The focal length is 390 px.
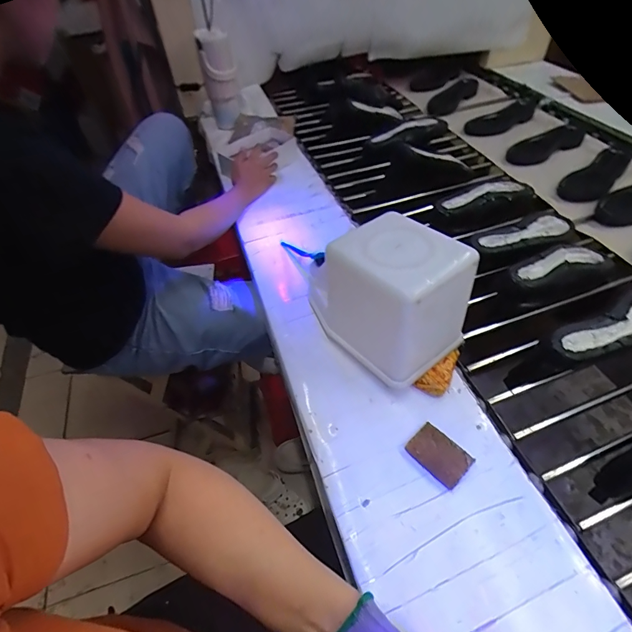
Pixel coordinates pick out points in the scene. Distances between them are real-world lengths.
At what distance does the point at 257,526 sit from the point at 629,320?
0.598 metres

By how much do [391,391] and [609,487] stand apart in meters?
0.303

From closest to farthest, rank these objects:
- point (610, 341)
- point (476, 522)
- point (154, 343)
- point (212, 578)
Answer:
point (212, 578)
point (476, 522)
point (610, 341)
point (154, 343)

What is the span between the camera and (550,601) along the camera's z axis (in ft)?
1.238

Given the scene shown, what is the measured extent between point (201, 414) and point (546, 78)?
1.575 metres

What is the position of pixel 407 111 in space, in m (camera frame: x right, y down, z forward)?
(0.313, -0.698, 1.314)

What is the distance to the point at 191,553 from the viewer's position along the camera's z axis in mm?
292

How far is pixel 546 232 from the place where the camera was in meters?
0.723

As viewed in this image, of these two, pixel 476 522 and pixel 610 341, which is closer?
pixel 476 522

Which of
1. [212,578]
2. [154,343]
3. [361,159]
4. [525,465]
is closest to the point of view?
[212,578]

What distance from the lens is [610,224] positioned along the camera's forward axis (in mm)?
839

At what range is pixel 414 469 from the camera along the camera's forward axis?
46.8 cm

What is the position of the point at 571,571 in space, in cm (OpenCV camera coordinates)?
(26.1, 26.1, 39.3)

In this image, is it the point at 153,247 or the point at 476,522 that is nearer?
the point at 476,522

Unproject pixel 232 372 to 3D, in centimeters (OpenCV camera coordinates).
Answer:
(-23.6, 16.0, 109.1)

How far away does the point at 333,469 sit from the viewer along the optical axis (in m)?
0.471

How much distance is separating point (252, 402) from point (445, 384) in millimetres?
987

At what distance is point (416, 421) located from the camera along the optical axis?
0.513m

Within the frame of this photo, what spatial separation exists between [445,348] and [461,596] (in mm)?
282

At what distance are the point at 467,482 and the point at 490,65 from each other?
1.599m

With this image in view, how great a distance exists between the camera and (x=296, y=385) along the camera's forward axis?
54.4cm

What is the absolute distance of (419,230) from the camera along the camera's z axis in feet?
1.567

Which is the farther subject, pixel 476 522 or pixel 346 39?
pixel 346 39
